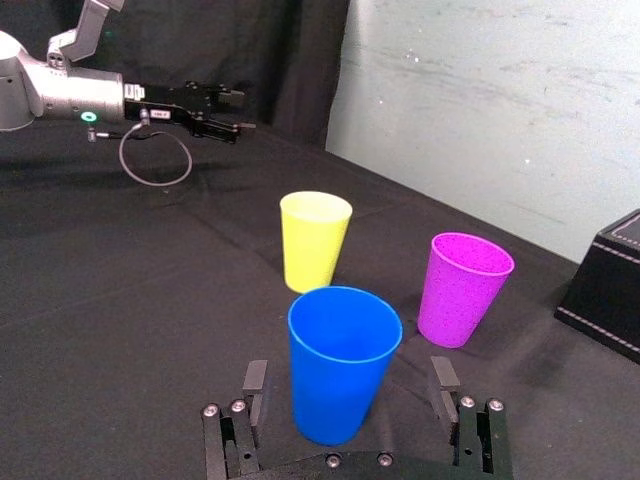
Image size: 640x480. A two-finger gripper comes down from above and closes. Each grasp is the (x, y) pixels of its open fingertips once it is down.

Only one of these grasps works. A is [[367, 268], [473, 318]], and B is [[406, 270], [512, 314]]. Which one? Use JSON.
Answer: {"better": "B", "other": "slips"}

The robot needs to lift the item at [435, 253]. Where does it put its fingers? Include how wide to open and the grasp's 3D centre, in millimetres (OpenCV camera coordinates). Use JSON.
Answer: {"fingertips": [[411, 265], [515, 301]], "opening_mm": 85, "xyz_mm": [112, 30, 321]}

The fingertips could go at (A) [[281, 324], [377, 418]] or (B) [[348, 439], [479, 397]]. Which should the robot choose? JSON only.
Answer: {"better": "A", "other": "slips"}

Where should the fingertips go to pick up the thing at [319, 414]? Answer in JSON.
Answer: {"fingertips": [[268, 343], [409, 373]]}

